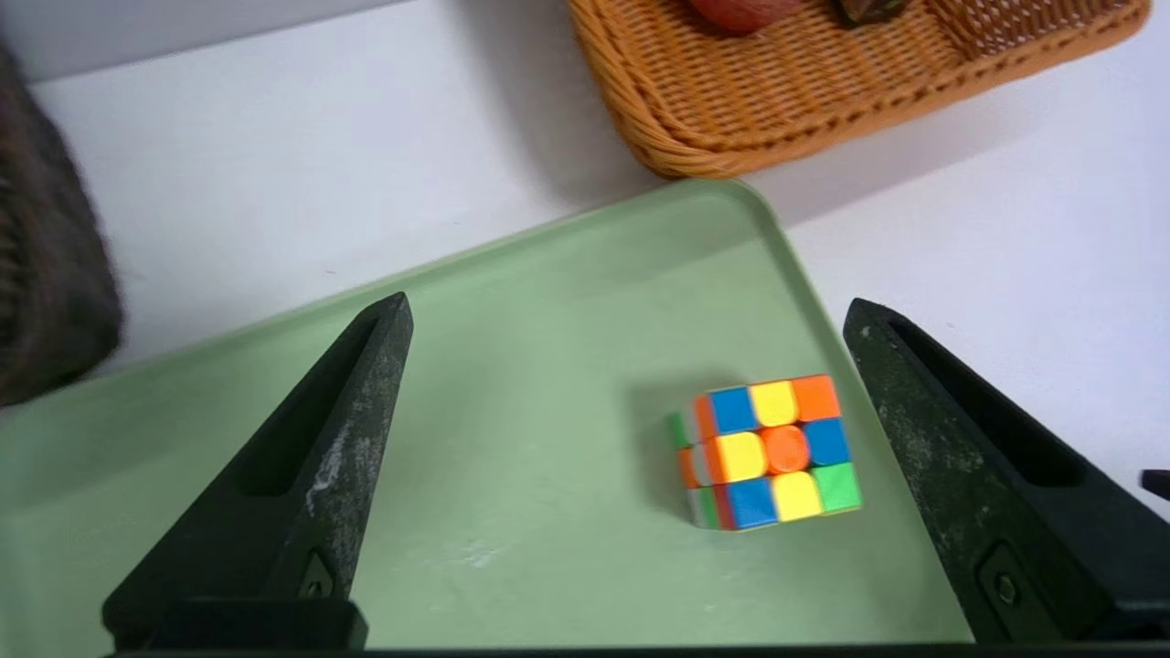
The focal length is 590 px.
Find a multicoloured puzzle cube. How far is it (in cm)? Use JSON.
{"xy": [765, 462], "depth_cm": 23.7}
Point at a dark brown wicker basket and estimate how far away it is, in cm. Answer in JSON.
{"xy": [58, 291], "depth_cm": 18.3}
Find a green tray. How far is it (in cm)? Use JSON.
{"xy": [643, 304], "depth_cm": 30.8}
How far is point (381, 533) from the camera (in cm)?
26.1
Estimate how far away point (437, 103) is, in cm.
33.2
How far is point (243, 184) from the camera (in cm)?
30.0
